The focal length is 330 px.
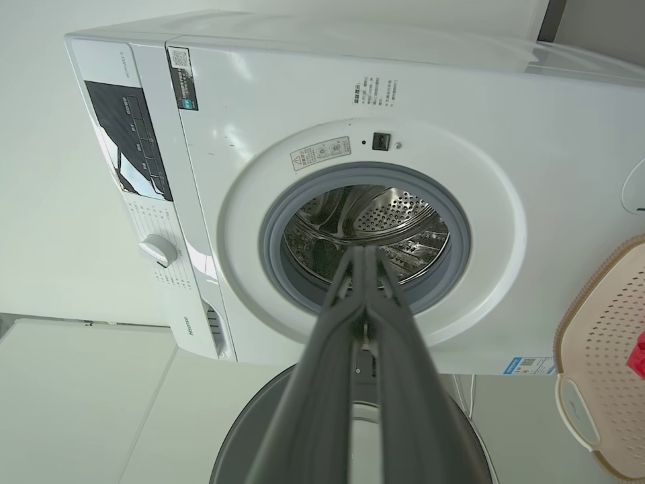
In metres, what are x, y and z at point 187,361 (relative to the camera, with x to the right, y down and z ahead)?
(-0.525, 0.466, 1.356)

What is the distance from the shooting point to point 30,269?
1.384 meters

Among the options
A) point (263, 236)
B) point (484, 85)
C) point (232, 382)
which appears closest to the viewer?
point (484, 85)

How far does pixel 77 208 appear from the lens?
3.869ft

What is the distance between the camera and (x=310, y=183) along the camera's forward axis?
0.466 m

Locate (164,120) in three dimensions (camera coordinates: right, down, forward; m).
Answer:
(-0.191, -0.147, 0.419)

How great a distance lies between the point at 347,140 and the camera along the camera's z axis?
1.389ft

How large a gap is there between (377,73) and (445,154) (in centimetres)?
13.8

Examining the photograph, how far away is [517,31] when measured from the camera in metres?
0.769

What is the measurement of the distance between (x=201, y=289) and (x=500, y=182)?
514 mm

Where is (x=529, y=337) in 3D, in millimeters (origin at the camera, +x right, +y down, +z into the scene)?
(404, 188, 610)

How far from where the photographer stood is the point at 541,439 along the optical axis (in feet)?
2.519

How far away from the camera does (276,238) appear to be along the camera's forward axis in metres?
0.530

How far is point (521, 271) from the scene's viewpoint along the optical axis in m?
0.508

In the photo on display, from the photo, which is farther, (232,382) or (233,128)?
(232,382)

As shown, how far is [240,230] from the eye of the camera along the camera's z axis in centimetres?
52.6

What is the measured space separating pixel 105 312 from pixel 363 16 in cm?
149.9

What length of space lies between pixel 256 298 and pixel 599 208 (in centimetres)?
57.0

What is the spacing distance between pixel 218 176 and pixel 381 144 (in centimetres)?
22.1

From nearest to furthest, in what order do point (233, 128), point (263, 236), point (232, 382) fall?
1. point (233, 128)
2. point (263, 236)
3. point (232, 382)

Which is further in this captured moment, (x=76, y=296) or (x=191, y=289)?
(x=76, y=296)

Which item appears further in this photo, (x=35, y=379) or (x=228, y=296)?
(x=35, y=379)

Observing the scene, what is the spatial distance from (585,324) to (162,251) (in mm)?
685
